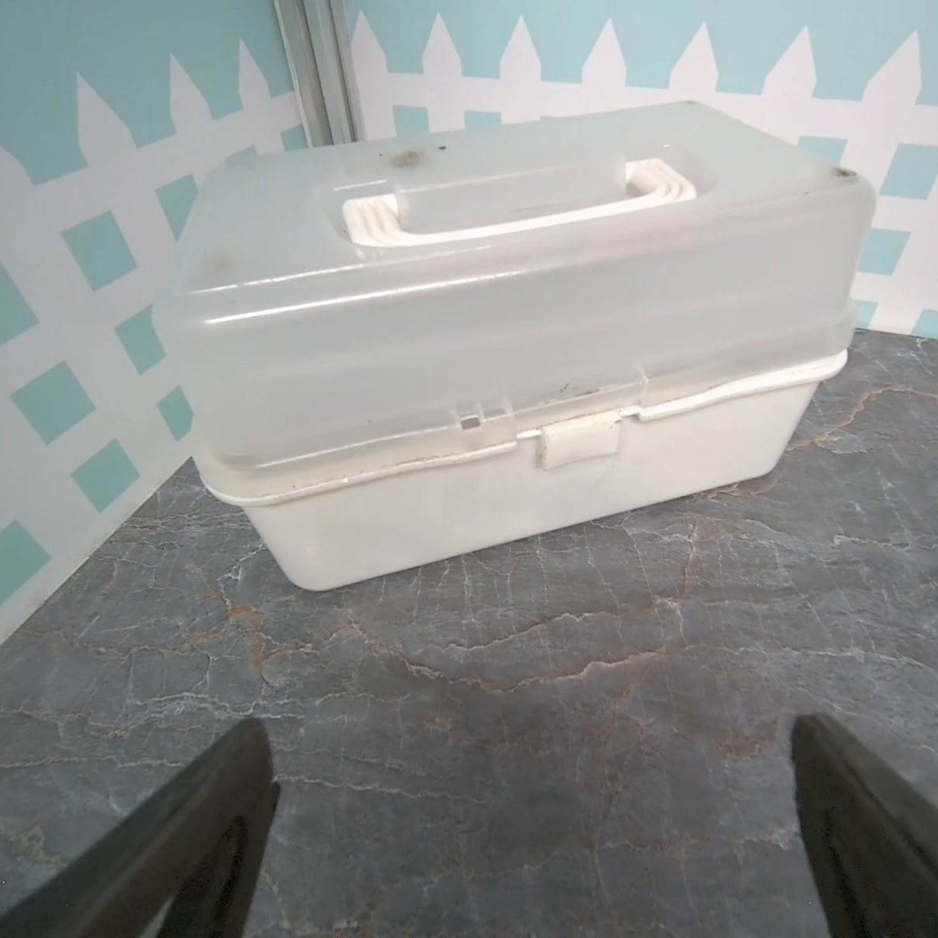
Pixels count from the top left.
The fingertips will meet the white-grey lidded case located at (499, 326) after a gripper-frame move of 8 millimetres left, 46 millimetres up and 107 millimetres forward.
